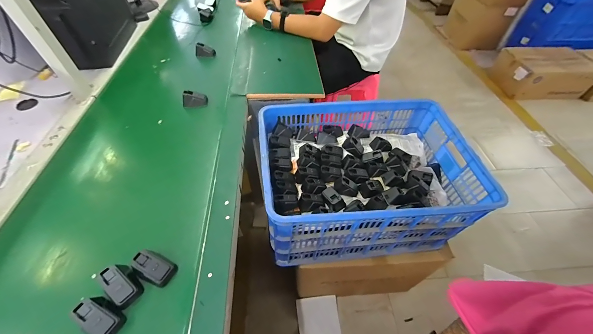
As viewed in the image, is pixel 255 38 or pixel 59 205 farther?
pixel 255 38

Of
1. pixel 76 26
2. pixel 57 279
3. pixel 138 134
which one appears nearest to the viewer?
pixel 57 279

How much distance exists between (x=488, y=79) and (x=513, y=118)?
0.473 m

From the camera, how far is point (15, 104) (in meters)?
0.703

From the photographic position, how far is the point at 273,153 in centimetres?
75.5

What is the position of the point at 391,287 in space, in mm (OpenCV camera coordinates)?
(370, 471, 971)

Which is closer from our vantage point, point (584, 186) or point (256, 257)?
point (256, 257)

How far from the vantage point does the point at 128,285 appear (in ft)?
1.335

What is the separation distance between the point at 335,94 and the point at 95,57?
102.7cm

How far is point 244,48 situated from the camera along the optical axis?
959 millimetres

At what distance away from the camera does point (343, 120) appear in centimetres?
84.2

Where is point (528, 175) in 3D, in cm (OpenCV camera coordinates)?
(132.3, 4.7, 141.9)

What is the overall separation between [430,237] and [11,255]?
1021 millimetres

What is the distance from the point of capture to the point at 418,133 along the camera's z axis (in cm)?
89.6

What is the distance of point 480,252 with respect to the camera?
4.383 feet

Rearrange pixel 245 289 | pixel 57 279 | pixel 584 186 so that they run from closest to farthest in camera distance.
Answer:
pixel 57 279 → pixel 245 289 → pixel 584 186

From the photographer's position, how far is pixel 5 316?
474 mm

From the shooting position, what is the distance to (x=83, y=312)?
372mm

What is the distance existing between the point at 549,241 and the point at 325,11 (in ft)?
4.949

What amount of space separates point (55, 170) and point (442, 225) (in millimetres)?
1038

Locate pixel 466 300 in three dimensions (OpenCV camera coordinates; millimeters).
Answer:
(245, 191, 358)

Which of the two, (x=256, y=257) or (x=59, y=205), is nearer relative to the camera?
(x=59, y=205)

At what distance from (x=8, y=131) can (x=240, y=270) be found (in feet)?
2.987
